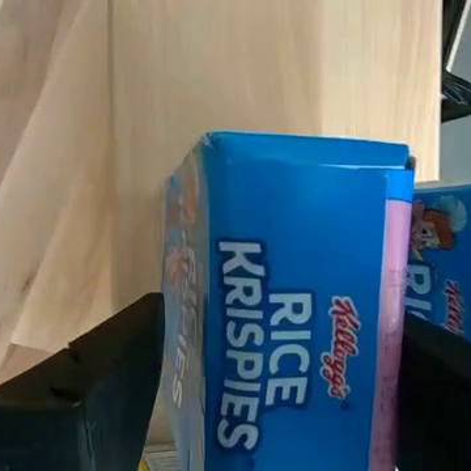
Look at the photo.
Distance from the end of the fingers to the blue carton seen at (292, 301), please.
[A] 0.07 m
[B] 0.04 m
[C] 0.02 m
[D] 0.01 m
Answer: [B] 0.04 m
